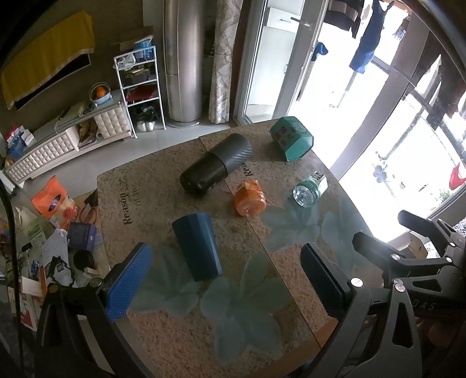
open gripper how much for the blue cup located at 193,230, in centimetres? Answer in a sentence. In reality, the blue cup located at 193,230 is 6.1 centimetres wide.
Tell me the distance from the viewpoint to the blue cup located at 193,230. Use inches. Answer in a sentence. The camera sees the blue cup located at 193,230 at a depth of 11.6 inches.
